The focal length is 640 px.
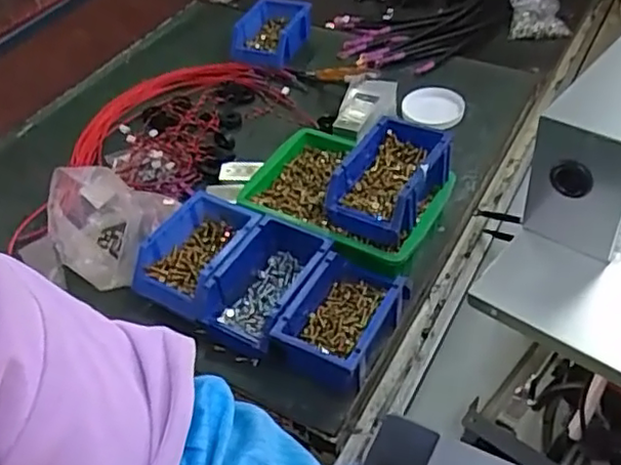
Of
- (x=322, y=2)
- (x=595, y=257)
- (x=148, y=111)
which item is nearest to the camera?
(x=595, y=257)

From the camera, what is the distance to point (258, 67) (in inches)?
46.24

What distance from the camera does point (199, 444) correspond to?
11.19 inches

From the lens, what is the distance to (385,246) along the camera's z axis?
2.549ft

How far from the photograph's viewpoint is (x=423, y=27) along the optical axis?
1286 millimetres

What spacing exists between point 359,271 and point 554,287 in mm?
326

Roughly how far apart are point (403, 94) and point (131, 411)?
910 mm

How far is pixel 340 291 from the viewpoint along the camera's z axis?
0.783m

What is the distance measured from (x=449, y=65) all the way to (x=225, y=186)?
500 mm

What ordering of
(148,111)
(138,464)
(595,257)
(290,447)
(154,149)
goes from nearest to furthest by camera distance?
1. (138,464)
2. (290,447)
3. (595,257)
4. (154,149)
5. (148,111)

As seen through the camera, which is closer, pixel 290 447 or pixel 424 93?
pixel 290 447

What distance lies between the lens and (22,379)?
0.699 feet

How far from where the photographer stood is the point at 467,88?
1.118m

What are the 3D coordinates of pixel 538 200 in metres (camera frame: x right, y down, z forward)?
(0.175, -0.025, 0.493)

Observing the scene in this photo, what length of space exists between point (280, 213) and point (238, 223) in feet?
0.195

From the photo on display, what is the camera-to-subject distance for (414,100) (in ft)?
3.556

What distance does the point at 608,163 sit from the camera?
0.432m

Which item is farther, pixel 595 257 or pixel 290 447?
pixel 595 257

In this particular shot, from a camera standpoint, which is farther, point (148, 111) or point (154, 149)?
point (148, 111)

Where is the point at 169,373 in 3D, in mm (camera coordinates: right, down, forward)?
(-64, 64, 291)

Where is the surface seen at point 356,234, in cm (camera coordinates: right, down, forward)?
(5.6, 0.2, 78.6)

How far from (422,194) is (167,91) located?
542 mm

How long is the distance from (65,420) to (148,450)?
44 millimetres
